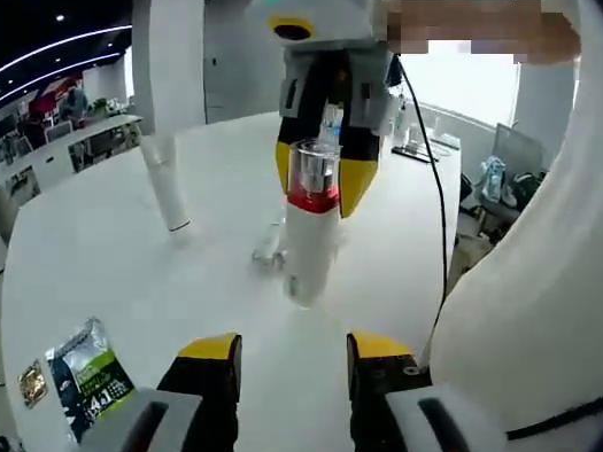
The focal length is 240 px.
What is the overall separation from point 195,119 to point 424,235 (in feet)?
9.51

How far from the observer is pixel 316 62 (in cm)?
16.7

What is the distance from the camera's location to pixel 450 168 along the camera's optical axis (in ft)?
2.62

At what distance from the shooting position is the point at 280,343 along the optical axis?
0.816 feet

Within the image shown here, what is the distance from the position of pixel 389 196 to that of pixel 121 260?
1.885 feet

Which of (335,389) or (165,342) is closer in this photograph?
(335,389)

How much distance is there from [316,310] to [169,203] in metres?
0.27

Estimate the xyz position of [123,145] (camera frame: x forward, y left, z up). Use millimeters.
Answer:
(2545, 2431, 1116)

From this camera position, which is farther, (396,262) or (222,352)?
(396,262)

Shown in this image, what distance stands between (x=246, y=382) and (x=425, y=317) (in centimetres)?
23.6

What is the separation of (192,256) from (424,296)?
35.4cm

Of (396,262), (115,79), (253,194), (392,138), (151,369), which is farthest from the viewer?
(115,79)

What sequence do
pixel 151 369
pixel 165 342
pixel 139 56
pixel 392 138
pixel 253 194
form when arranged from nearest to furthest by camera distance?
pixel 151 369 → pixel 165 342 → pixel 253 194 → pixel 392 138 → pixel 139 56

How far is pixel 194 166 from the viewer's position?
64.4 cm

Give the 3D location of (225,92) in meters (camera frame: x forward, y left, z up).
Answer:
(3.004, 1.074, 1.932)

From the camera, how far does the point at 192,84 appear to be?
89.13 inches

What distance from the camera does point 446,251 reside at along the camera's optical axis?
0.39 meters

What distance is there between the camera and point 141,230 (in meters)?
0.39

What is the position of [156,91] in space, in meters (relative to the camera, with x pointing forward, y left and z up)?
(1.966, 1.530, 1.449)

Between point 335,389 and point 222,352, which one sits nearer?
point 222,352

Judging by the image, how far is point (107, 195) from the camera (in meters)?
0.50

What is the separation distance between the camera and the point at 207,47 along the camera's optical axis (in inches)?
107.88

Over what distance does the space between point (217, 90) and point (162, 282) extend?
3617mm
